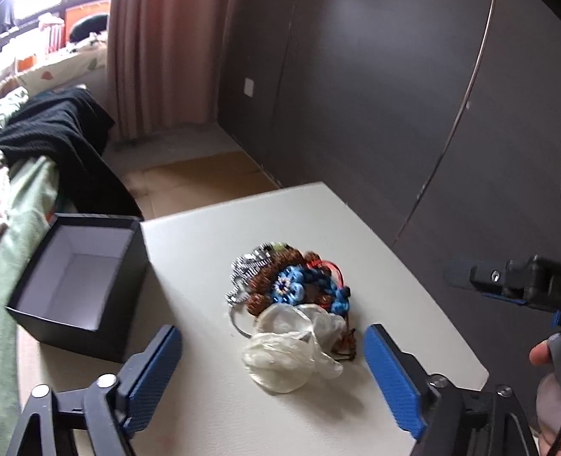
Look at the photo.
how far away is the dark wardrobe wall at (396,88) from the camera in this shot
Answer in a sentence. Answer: From the viewpoint of this photo, the dark wardrobe wall at (396,88) is 569 mm away.
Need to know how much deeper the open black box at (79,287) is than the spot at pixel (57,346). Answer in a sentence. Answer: The depth gap between the spot at pixel (57,346) and the farther open black box at (79,287) is 53 mm.
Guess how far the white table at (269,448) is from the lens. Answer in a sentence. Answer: The white table at (269,448) sits 138 mm from the camera.
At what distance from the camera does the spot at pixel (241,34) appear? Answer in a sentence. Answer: The z-distance from the camera to the spot at pixel (241,34) is 1115 mm.
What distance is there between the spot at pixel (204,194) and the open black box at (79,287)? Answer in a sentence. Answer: A string stretched from the spot at pixel (204,194) to the open black box at (79,287) would measure 893 mm.
